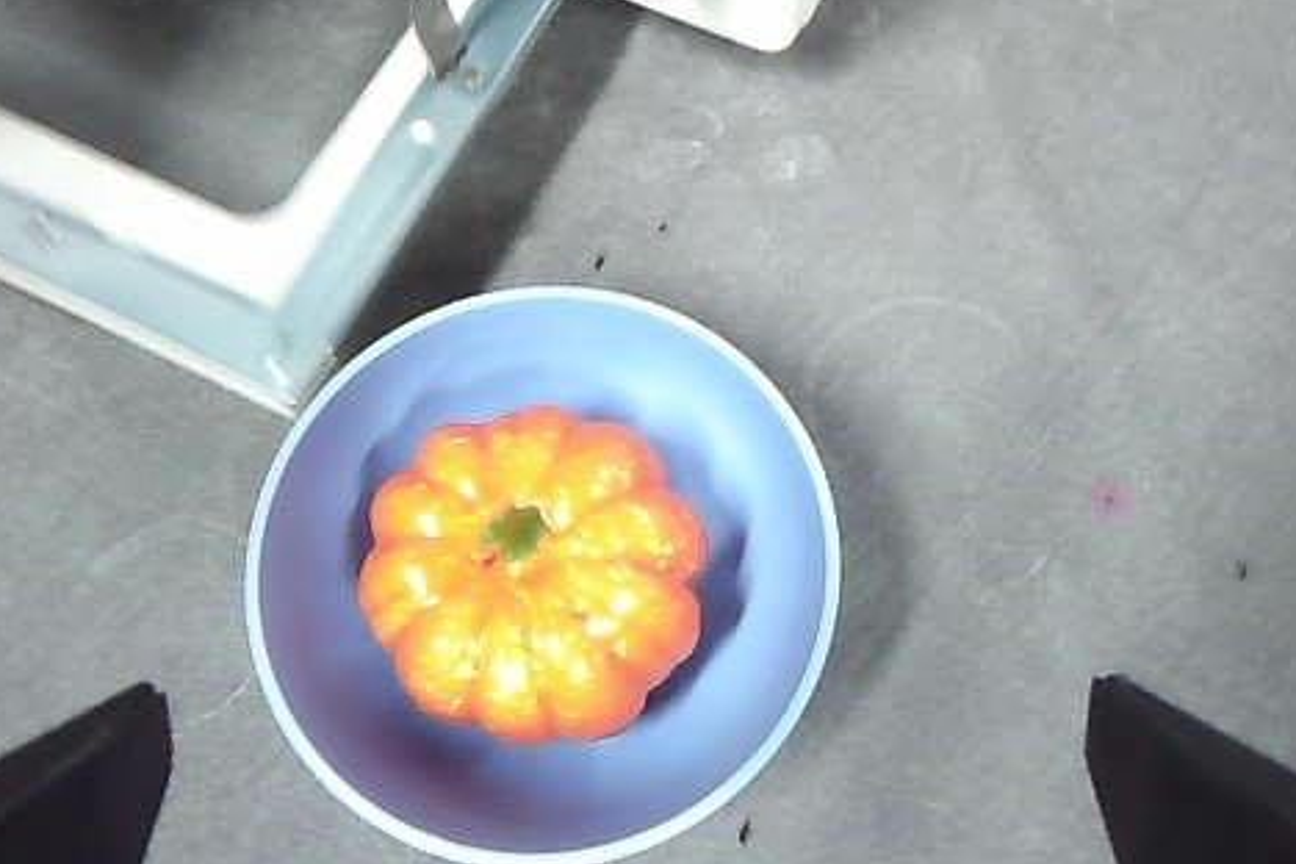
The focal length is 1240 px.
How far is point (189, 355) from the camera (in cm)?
32.1
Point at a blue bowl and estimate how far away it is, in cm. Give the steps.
Pixel: (472, 798)
Edges: (247, 578), (837, 578)
Span in pixels = 837 - 247 = 590 px
Physical span ~ 13.4 cm
Distance from the camera = focal length * physical span / span in pixels = 1240 * 13.4 / 590 = 28.2 cm
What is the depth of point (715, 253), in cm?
37.1
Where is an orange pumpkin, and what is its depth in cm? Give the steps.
Pixel: (533, 563)
Edges: (518, 740), (545, 409)
Span in pixels = sqrt((545 - 518)**2 + (740 - 409)**2) = 332 px
Physical span ~ 7.7 cm
Distance from the camera = focal length * physical span / span in pixels = 1240 * 7.7 / 332 = 28.8 cm
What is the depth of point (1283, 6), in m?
0.390
